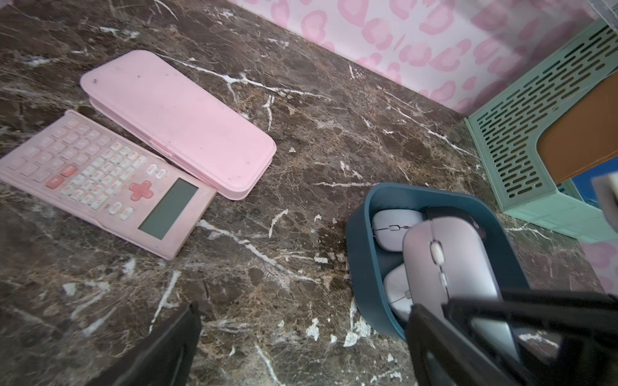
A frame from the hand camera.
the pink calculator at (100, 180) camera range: 8 in
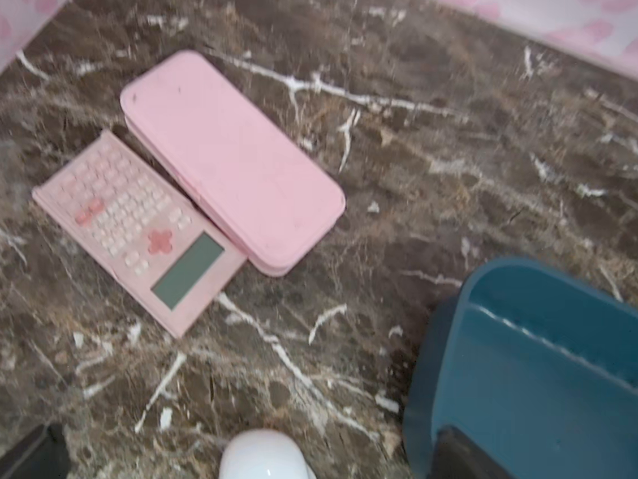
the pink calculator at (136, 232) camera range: 11 in
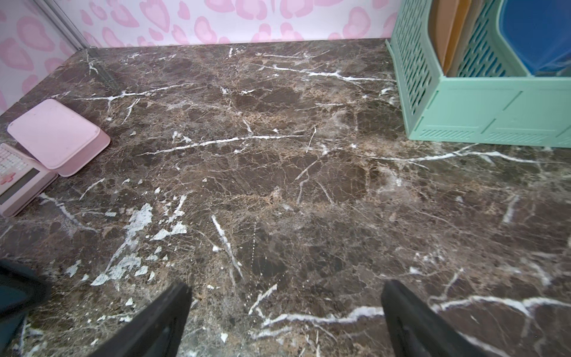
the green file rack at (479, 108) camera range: 9 in
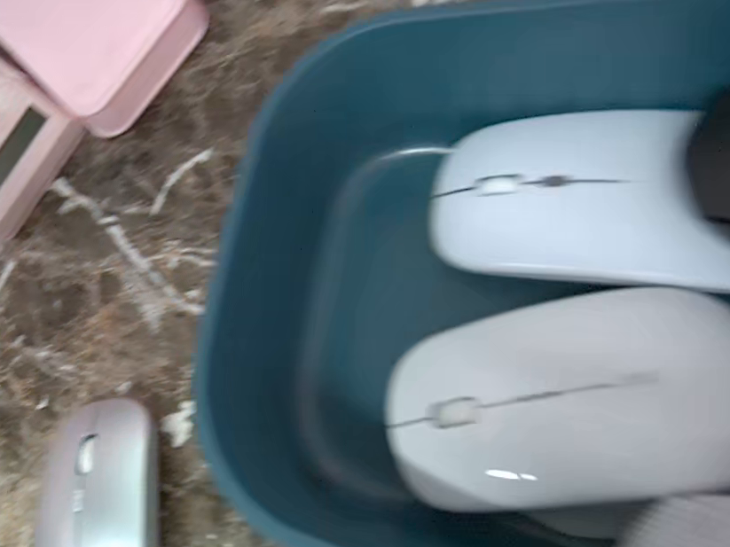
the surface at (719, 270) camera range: 8 in
